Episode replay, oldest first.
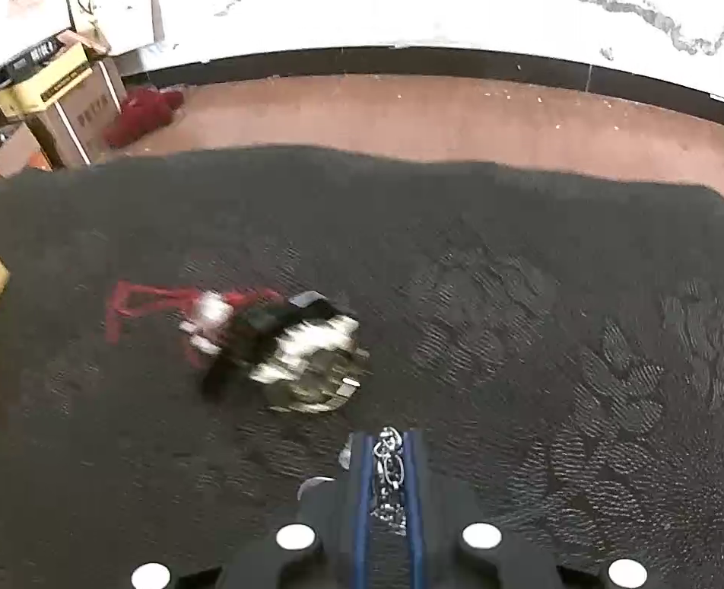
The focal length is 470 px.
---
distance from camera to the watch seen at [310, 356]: 8.4 inches
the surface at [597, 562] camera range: 6.7 inches
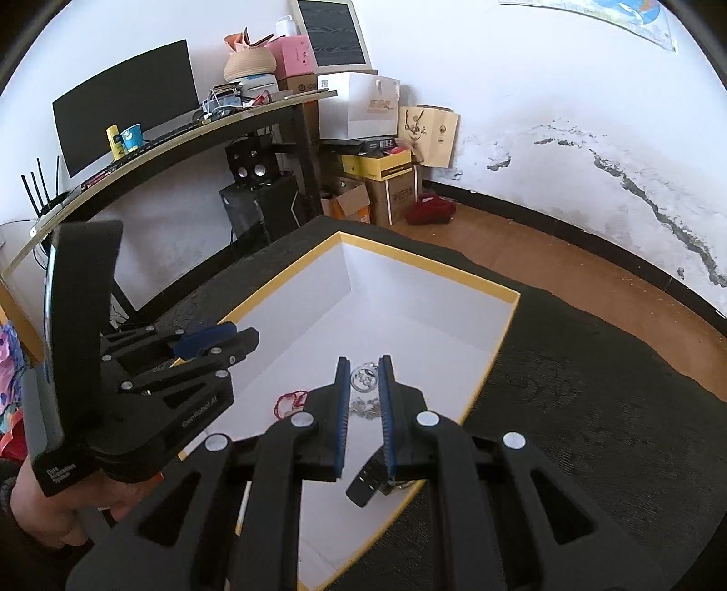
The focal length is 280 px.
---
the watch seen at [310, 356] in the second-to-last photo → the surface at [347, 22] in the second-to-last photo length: 56.0 inches
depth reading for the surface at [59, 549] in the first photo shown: 7.8 inches
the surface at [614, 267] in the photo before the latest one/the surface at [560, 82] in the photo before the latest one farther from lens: The surface at [560, 82] in the photo before the latest one
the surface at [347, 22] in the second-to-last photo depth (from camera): 51.7 inches
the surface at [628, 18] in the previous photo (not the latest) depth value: 41.6 inches
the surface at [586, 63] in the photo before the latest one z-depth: 47.6 inches
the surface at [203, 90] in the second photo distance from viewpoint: 30.3 inches
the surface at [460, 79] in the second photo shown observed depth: 42.2 inches
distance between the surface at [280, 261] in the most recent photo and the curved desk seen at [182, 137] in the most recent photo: 17.8 inches
